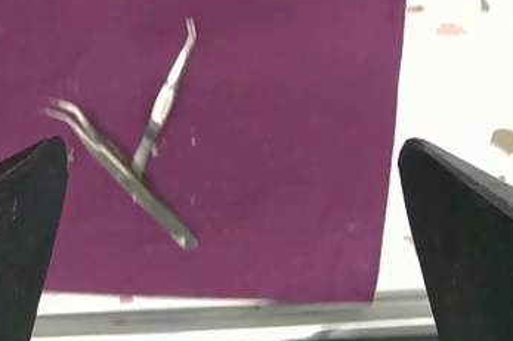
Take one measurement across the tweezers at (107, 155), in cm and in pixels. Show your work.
True size ≈ 11.8 cm
Edges: (50, 100), (197, 243)
Size in pixels = sqrt((197 - 50)^2 + (243 - 100)^2) = 205 px
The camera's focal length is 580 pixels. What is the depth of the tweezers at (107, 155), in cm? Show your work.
Depth = focal length * true size / size in pixels = 580 * 11.8 / 205 = 33.4 cm
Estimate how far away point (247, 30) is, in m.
0.31
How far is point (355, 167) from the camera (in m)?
0.33
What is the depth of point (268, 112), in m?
0.32
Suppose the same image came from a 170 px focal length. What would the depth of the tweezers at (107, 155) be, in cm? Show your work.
Depth = focal length * true size / size in pixels = 170 * 11.8 / 205 = 9.8 cm
